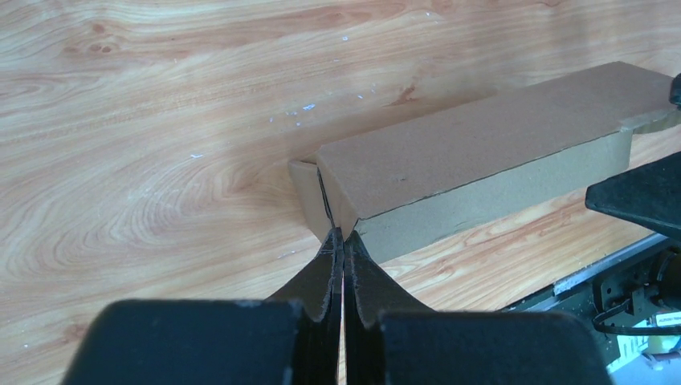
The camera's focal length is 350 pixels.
Camera distance of the surface at (475, 265)? Roughly is fine.
about 30 centimeters
Compare the depth of the surface at (103, 300) and the surface at (581, 21); which is closer to the camera?
the surface at (103, 300)
Report the depth value at the surface at (157, 233). Roughly is fine.
about 21 centimeters
Find out if the surface at (29, 271) is farther than 11 centimeters from the camera
yes
What depth would a depth sensor at the camera report for the surface at (2, 208)? Roughly is fine.
about 19 centimeters
Determine whether the surface at (257, 17) is positioned at a distance of less than 10 centimeters from the camera.
no
